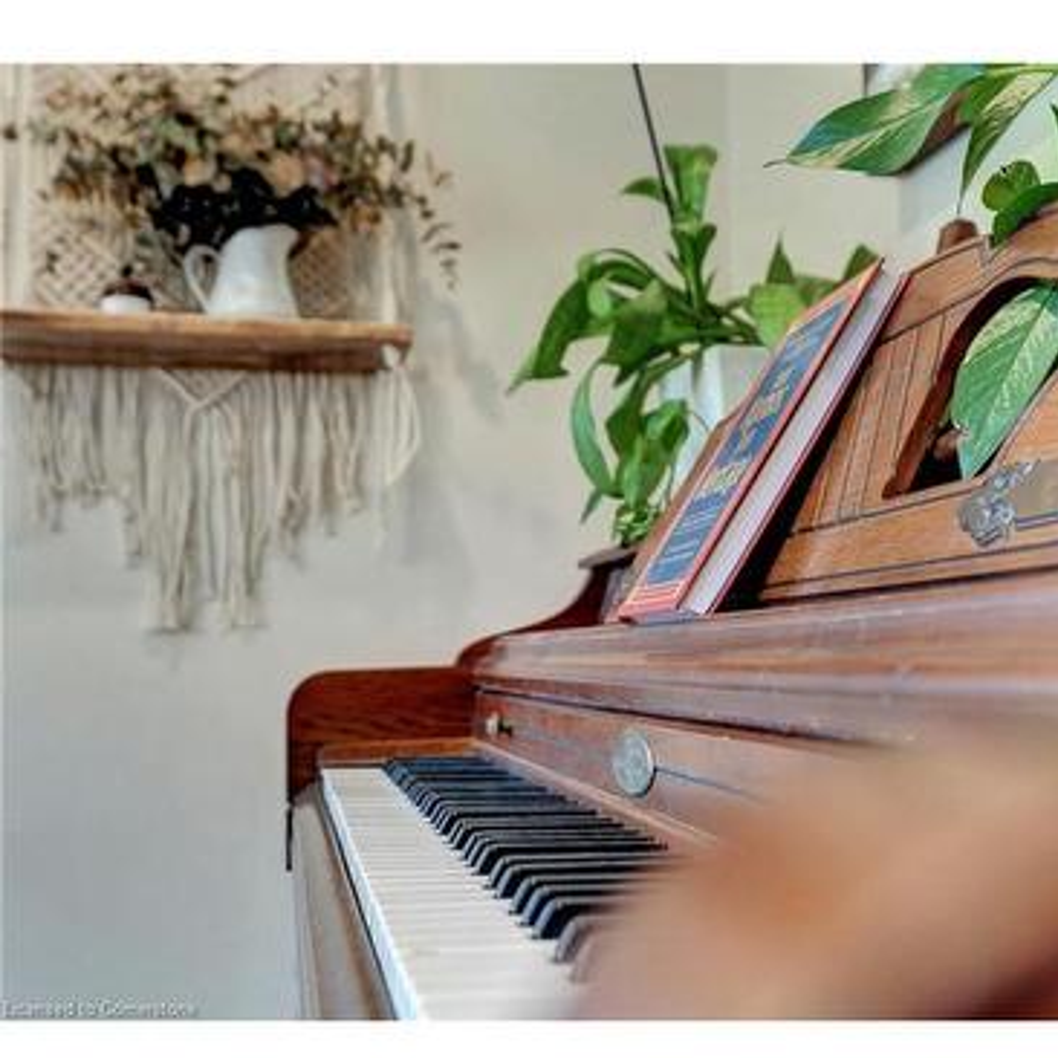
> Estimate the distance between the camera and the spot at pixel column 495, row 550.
~3.65 meters
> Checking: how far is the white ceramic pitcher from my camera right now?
~3.37 meters
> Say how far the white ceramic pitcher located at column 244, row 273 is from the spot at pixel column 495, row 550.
~0.64 meters
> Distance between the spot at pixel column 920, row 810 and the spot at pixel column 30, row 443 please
~2.71 meters
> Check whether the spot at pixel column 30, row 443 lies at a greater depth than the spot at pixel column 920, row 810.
yep
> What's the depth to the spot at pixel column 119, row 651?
~3.39 meters
